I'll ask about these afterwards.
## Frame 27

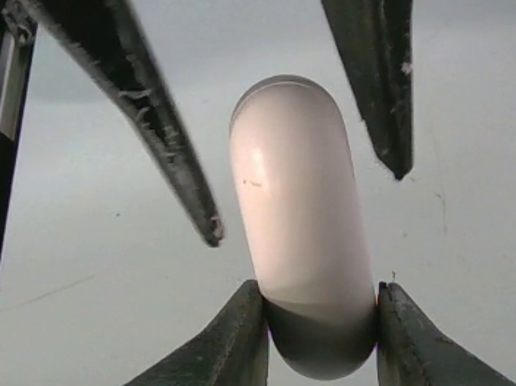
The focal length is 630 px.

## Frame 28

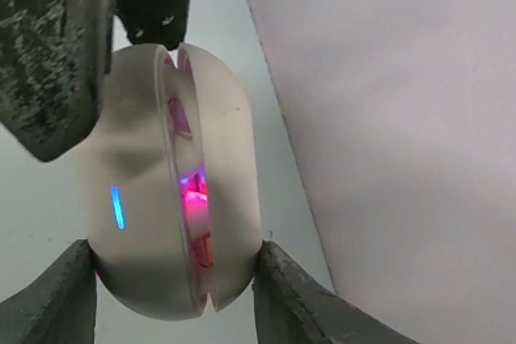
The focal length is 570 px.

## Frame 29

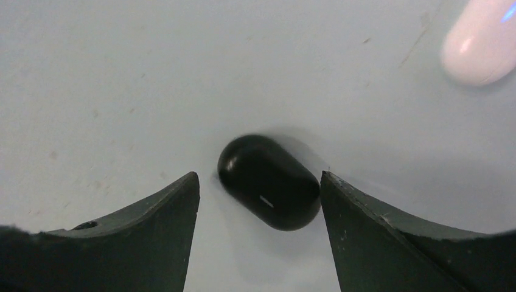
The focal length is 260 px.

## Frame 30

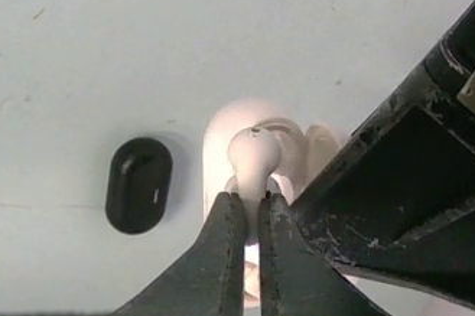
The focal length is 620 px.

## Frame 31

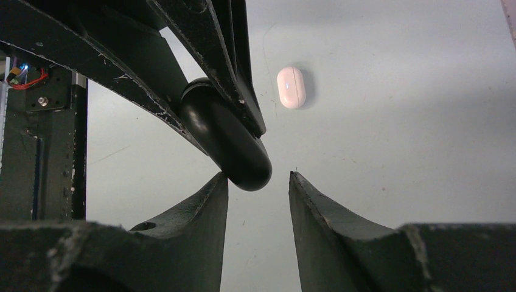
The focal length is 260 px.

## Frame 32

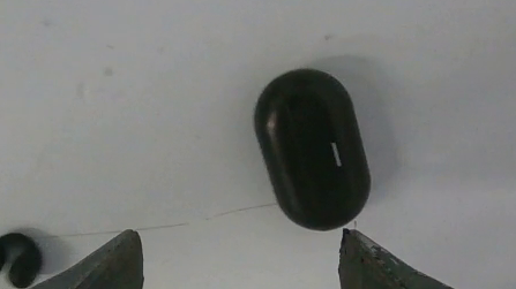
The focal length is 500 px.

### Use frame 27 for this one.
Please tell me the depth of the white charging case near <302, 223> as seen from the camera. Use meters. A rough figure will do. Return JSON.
{"result_m": 0.12}

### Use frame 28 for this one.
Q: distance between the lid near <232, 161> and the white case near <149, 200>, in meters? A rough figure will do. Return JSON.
{"result_m": 0.02}

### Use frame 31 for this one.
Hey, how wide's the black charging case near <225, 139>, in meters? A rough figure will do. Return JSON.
{"result_m": 0.02}

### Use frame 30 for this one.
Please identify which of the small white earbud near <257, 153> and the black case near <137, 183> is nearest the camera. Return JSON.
{"result": "small white earbud"}

